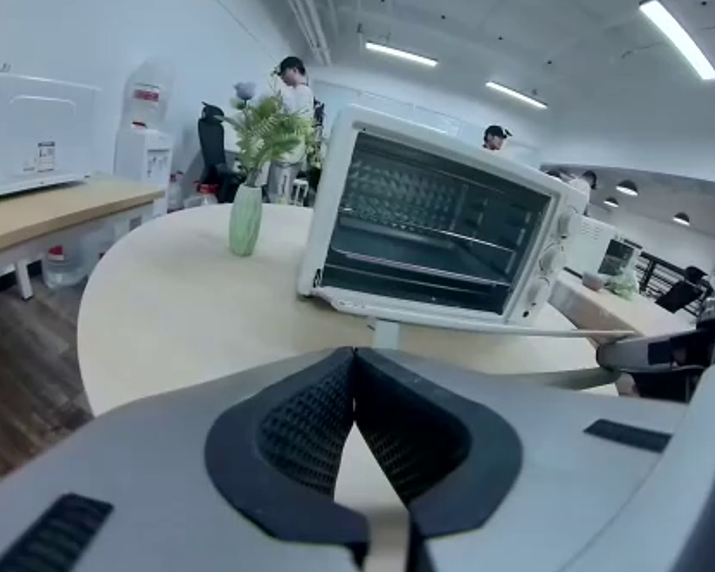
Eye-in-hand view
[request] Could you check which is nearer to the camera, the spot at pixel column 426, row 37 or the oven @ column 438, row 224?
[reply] The oven @ column 438, row 224 is nearer.
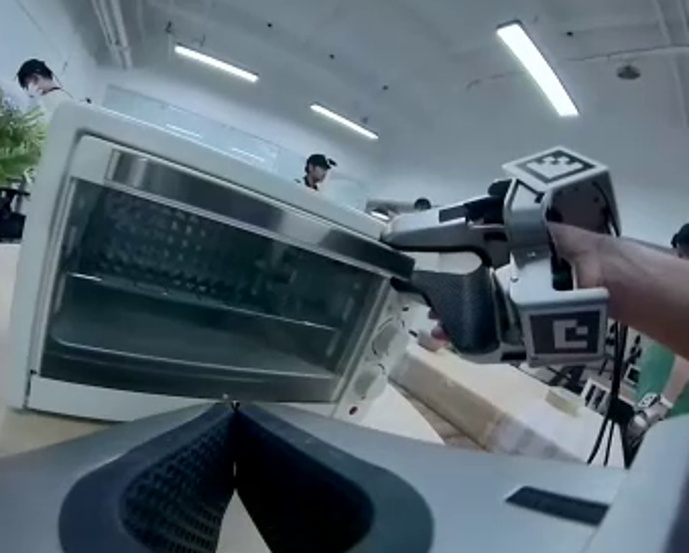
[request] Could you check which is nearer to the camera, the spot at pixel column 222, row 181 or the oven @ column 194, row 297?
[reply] The spot at pixel column 222, row 181 is nearer.
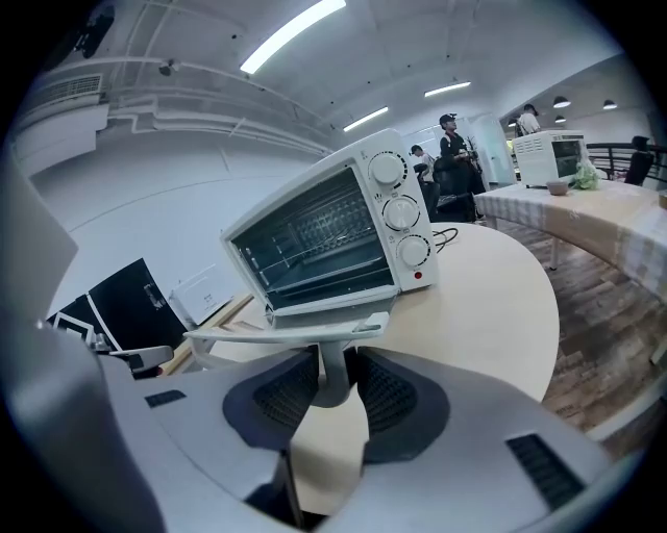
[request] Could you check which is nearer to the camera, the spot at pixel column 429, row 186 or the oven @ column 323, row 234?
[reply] The oven @ column 323, row 234 is nearer.
